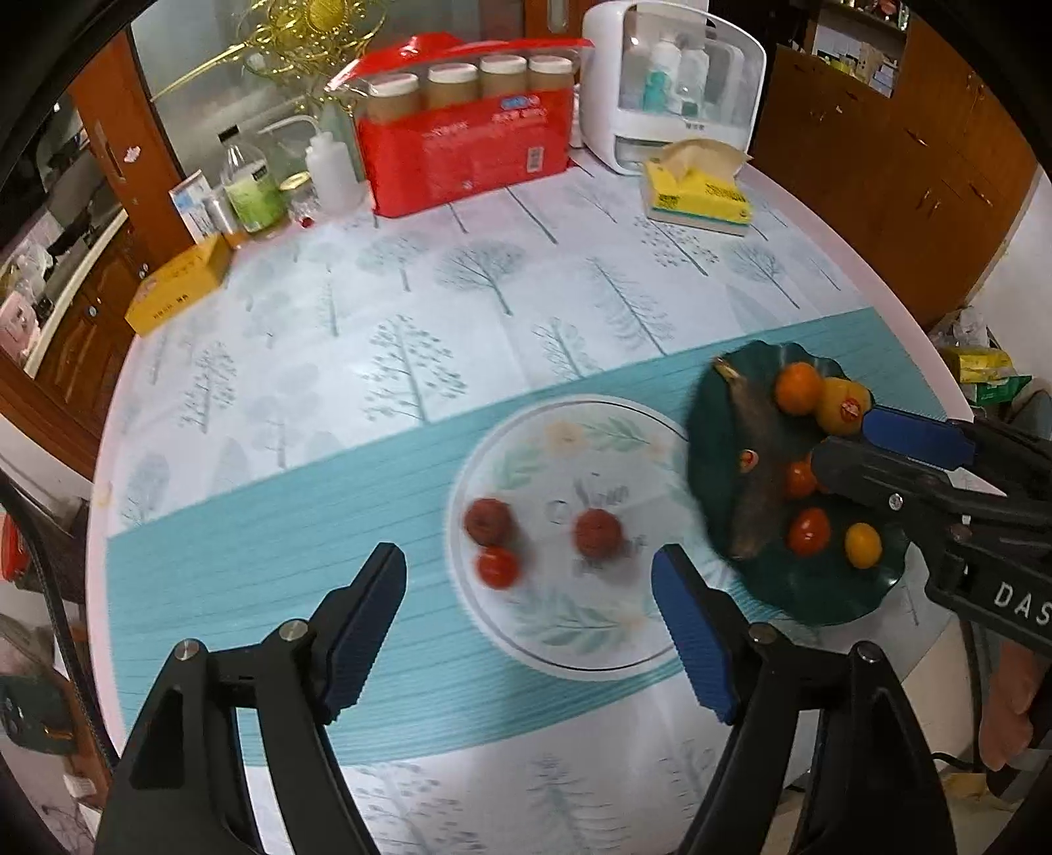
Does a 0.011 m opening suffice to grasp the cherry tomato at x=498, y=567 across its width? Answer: nope
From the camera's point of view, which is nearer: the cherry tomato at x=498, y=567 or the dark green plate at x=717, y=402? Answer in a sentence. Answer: The cherry tomato is in front.
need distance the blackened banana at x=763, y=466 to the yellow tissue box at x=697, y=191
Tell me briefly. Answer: 0.348 m or so.
